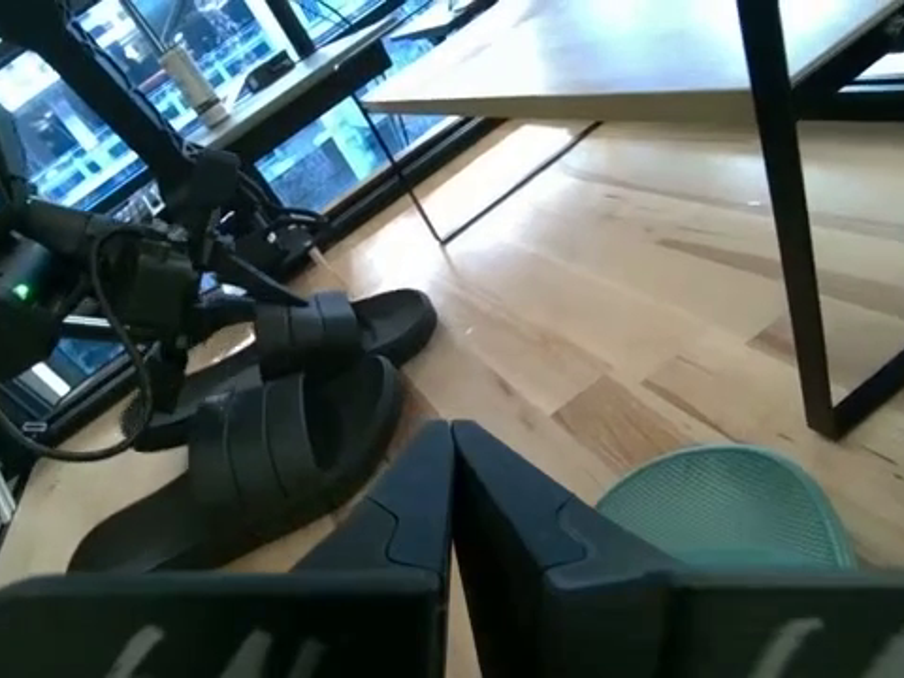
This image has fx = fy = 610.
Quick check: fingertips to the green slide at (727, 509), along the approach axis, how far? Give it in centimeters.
8 centimeters.
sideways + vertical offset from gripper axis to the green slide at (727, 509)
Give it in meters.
Right by 0.10 meters, then down by 0.07 meters.
